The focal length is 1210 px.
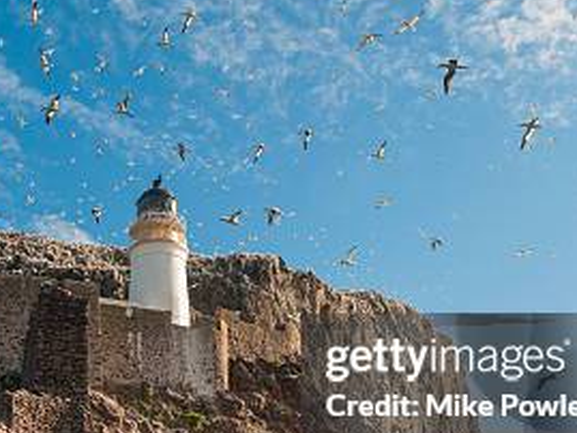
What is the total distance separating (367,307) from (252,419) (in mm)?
13393

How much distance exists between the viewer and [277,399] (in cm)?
3109

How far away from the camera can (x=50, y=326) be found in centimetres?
2627

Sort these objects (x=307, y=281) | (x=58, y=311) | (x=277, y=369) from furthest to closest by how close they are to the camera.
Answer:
1. (x=307, y=281)
2. (x=277, y=369)
3. (x=58, y=311)

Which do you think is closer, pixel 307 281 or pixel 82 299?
pixel 82 299

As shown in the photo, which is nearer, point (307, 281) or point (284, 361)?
point (284, 361)

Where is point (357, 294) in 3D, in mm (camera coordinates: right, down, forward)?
(2392, 2761, 42937)

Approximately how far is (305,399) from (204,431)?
4.69 m

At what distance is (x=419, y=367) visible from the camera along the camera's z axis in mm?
44709

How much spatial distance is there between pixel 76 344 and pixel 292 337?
8.85 metres

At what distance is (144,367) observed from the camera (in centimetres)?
2847

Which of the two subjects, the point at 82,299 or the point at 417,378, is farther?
the point at 417,378

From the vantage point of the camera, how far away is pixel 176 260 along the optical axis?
31448 mm

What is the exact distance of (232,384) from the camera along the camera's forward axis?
30693 mm

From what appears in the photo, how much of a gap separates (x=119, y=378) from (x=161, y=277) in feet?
12.3

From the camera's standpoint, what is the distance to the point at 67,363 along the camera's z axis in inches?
1023

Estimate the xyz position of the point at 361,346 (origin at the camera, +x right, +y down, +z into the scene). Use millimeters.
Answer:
(2403, 4319, 40566)

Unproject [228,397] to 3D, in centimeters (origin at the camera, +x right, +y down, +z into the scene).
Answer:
(-147, 445, 2963)

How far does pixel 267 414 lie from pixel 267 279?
22.4ft

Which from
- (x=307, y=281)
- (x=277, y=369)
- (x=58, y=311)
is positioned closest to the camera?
(x=58, y=311)

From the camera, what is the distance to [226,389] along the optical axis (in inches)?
1176

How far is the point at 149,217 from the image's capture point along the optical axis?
104 feet

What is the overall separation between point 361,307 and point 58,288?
16.8m
